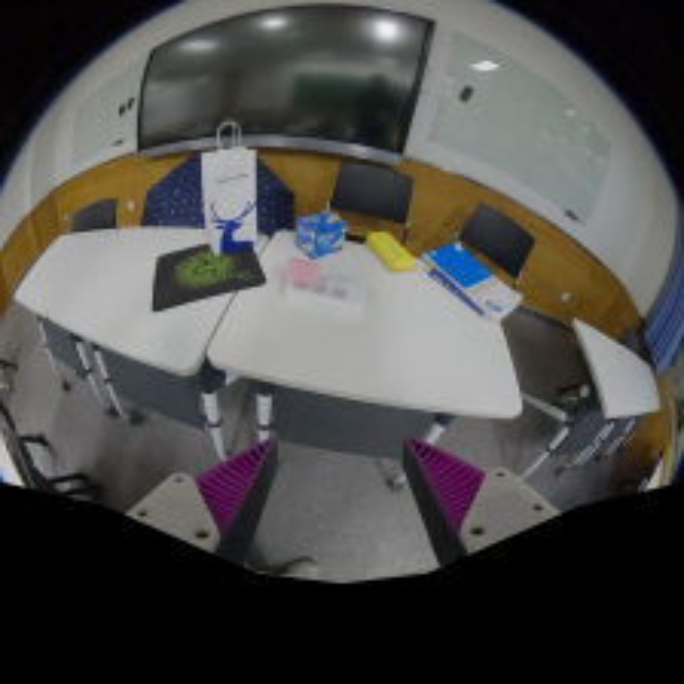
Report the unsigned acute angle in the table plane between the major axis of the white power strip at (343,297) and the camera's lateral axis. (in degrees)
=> 2°
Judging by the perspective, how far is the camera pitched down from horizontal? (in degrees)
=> 51°
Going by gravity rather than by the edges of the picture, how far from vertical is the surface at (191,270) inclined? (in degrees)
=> 89°
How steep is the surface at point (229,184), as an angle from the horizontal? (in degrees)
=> 85°
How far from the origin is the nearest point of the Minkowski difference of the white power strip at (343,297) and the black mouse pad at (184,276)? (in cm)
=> 7.2 cm
